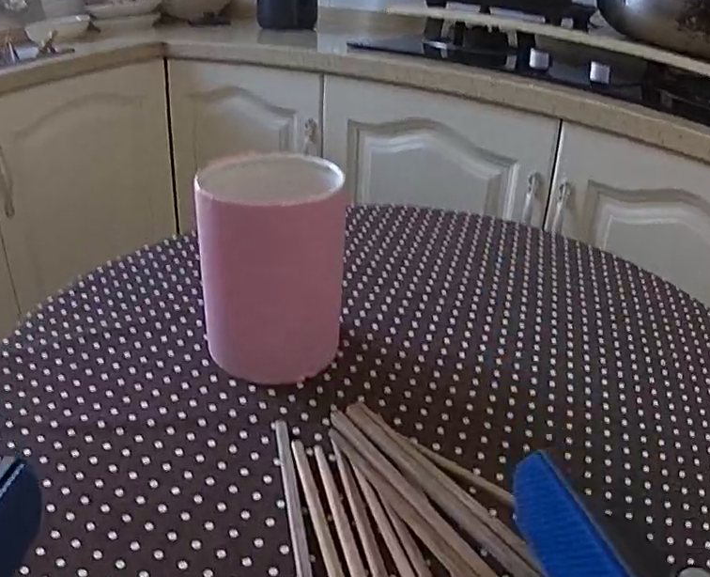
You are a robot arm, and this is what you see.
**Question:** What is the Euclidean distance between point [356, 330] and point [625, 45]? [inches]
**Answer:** approx. 27.5 inches

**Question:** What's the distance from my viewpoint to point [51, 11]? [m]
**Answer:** approx. 1.324 meters

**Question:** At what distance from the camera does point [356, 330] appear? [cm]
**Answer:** approx. 37.2 centimeters

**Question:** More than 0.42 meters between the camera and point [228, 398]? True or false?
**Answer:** false

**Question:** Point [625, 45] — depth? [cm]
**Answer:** approx. 76.3 centimeters

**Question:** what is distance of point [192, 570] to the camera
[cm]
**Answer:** approx. 21.2 centimeters

